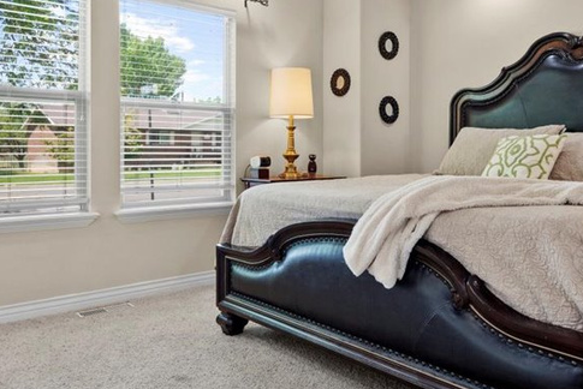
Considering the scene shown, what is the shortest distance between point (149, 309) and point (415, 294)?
2.05 m

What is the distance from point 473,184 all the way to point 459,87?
2477 millimetres

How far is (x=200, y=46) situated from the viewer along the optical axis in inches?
161

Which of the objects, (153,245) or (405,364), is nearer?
(405,364)

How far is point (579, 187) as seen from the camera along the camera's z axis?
2069mm

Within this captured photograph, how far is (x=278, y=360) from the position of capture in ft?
8.91

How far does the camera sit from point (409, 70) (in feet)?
15.8

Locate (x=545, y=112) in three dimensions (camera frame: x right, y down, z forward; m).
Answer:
(1.76, -0.57, 3.77)

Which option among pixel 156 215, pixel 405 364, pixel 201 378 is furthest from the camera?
pixel 156 215

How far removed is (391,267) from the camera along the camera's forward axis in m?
2.03

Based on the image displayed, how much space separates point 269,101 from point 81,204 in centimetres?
158

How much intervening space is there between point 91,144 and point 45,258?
0.72 meters

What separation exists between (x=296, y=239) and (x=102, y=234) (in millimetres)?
1633

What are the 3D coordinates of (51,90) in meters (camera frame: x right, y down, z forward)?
(-1.43, -0.63, 3.46)

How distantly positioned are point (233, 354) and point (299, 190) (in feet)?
2.74

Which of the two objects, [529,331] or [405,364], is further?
[405,364]

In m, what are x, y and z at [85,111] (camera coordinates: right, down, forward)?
(-1.27, -0.53, 3.59)

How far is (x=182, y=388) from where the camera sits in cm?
246

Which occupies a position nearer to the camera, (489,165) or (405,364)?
(405,364)

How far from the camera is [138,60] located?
12.5 feet

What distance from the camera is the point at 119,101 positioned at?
3.72 meters

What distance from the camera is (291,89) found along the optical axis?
4.18m

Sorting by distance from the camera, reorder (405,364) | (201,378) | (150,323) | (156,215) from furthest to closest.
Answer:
(156,215), (150,323), (201,378), (405,364)
